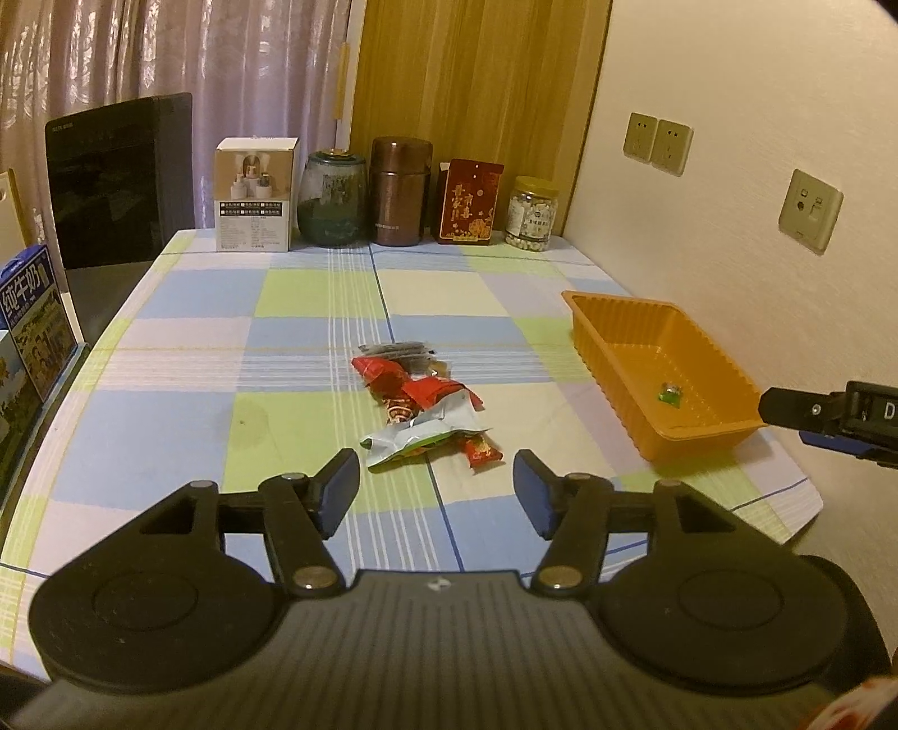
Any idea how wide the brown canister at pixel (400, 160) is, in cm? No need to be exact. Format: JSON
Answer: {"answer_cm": 11}
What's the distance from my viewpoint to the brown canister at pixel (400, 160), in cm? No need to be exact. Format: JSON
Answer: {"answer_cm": 67}
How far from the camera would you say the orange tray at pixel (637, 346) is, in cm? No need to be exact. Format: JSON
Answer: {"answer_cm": 57}
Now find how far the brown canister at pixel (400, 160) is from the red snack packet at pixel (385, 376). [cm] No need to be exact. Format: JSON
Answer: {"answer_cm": 45}
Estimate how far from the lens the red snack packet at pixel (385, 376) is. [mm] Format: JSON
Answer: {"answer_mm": 403}
